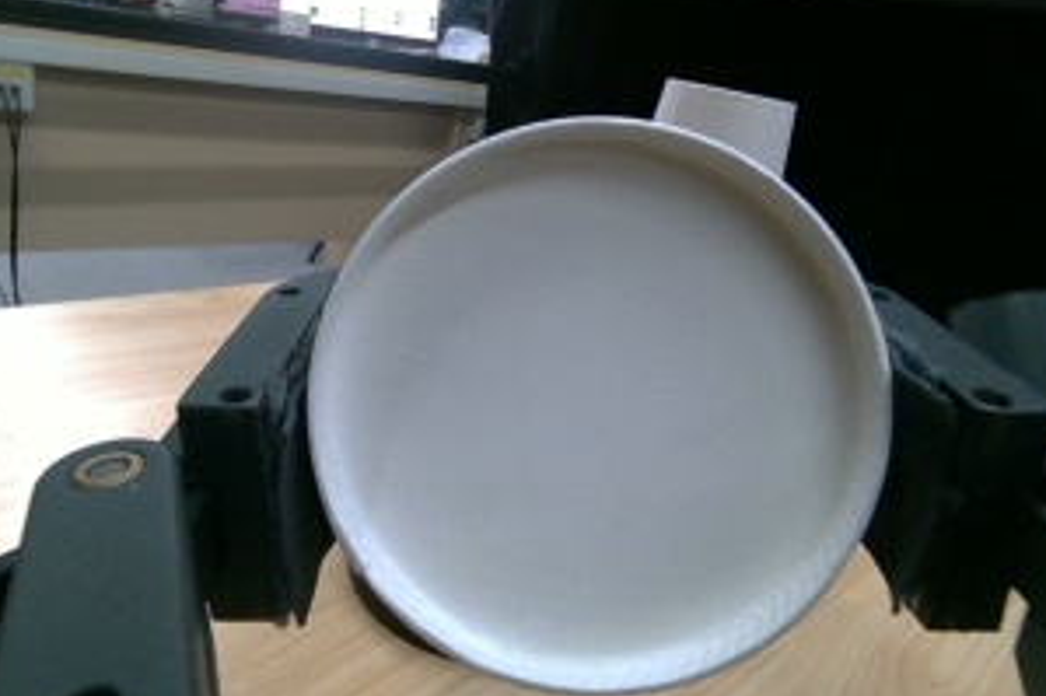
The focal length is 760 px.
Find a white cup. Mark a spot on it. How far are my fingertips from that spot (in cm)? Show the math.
Where the fingertips would meet: pixel (566, 358), depth ≈ 11.2 cm
White cup: pixel (746, 120), depth ≈ 30.0 cm
Forward = object depth - fingertip depth = 30.0 - 11.2 = 18.8 cm
Right of the fingertips ≈ 9.0 cm
Down from the fingertips ≈ -8.3 cm
Straight-line distance = √(forward² + right² + down²) = √(18.8² + 9.0² + (-8.3)²) = 22.4 cm
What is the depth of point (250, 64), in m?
1.568
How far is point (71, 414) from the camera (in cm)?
36.1
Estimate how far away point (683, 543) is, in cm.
8.4
